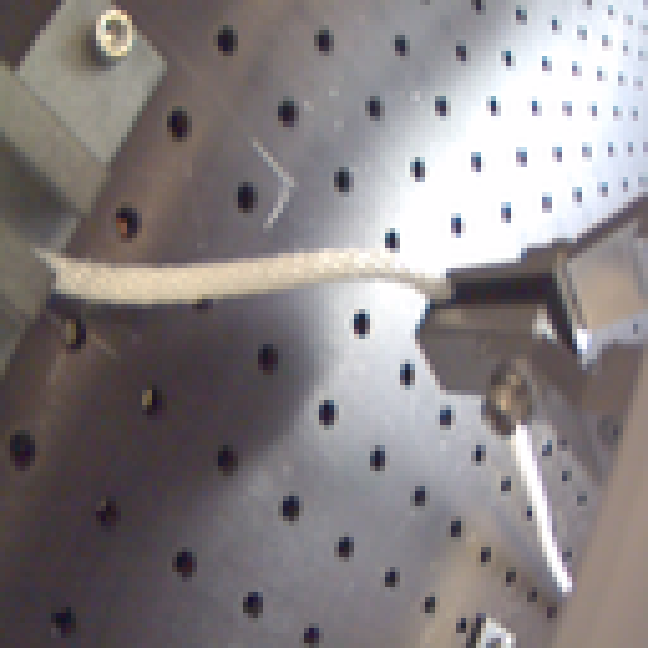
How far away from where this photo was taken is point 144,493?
0.420 feet

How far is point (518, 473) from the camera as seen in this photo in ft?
0.736

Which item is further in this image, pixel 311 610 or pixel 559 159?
pixel 559 159

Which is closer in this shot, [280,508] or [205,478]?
[205,478]

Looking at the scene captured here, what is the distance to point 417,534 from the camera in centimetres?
18.6

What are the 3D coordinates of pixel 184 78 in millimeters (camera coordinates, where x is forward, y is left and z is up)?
(132, 38, 50)

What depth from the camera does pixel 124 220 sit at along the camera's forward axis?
5.26 inches

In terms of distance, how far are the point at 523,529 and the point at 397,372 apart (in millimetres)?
102

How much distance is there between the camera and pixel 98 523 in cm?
12.1

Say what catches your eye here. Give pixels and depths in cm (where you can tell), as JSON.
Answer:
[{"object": "black board", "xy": [280, 483], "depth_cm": 15.2}, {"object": "cable", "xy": [240, 275]}, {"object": "grey bracket", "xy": [48, 139], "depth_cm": 8.8}]

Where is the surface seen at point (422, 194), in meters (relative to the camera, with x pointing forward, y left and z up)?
(0.185, -0.033, 0.035)

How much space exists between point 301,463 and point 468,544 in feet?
0.288

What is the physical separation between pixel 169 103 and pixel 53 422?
67mm

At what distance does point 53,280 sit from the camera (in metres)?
0.089

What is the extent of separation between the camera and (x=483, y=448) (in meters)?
0.209

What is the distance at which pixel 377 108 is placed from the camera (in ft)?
0.580

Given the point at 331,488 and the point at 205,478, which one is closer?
the point at 205,478

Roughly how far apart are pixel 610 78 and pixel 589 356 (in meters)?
0.135
